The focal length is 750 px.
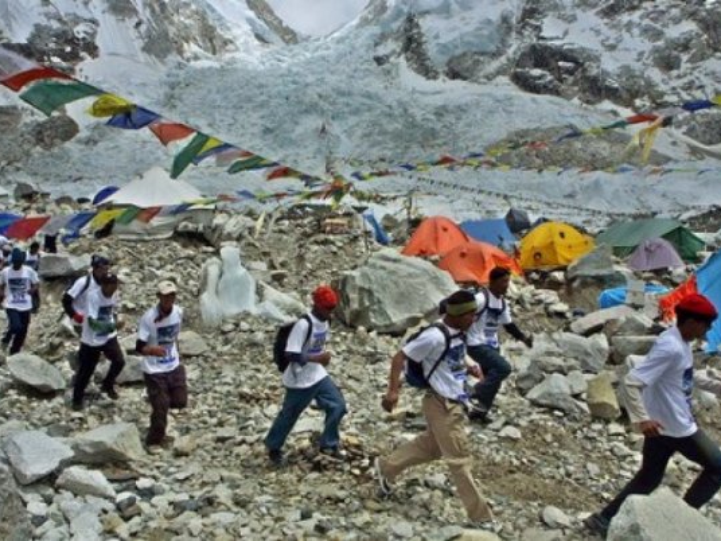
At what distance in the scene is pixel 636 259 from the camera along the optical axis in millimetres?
15276

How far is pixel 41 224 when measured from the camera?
808 cm

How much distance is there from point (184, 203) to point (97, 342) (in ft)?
10.1

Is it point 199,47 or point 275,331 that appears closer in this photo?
point 275,331

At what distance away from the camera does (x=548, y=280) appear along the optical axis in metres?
13.7

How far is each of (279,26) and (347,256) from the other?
194 feet

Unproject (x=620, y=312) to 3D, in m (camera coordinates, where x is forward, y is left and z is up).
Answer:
(9.36, -3.25, -0.53)

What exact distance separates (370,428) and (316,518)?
6.01ft

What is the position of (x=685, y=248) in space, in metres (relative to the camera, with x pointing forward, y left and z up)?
(17.48, -7.58, 0.52)

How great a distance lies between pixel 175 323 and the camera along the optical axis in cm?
562

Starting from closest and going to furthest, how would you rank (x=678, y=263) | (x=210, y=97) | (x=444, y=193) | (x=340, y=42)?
(x=678, y=263), (x=444, y=193), (x=210, y=97), (x=340, y=42)

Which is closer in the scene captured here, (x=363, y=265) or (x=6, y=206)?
(x=363, y=265)

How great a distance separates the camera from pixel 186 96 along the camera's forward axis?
146 ft

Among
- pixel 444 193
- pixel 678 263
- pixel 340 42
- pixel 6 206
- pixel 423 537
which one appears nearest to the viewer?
pixel 423 537

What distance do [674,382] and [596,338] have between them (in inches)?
182

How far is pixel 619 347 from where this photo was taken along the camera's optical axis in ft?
27.0

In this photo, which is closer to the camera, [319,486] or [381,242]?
[319,486]

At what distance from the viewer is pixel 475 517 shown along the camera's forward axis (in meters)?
4.23

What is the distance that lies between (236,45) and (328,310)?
176ft

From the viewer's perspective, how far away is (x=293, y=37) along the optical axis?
66254 mm

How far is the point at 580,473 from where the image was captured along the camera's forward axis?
5456 mm

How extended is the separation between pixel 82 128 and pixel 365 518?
39.8m

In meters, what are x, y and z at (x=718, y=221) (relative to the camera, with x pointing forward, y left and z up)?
(28.59, -13.69, 1.87)
